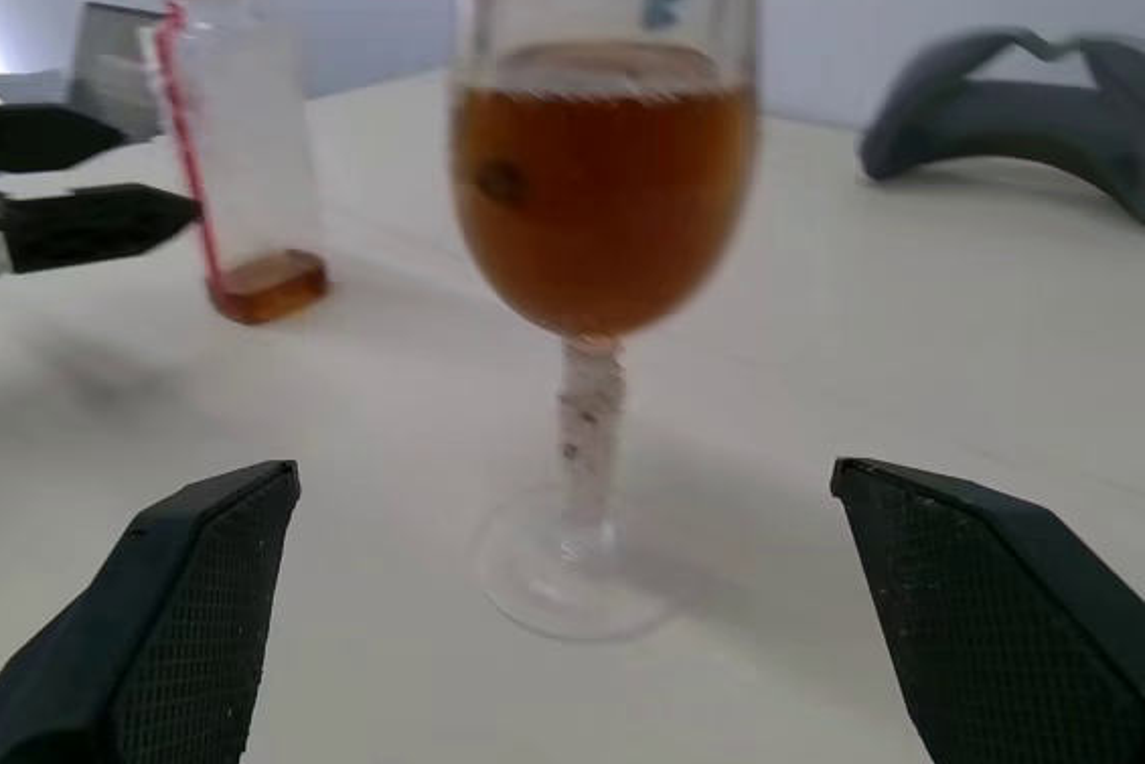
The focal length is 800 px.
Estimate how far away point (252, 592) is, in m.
0.085
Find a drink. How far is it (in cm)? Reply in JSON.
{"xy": [588, 203], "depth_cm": 15.2}
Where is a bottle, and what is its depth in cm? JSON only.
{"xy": [227, 61], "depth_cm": 33.2}
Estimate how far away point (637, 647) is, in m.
0.224
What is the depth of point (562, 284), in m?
0.165
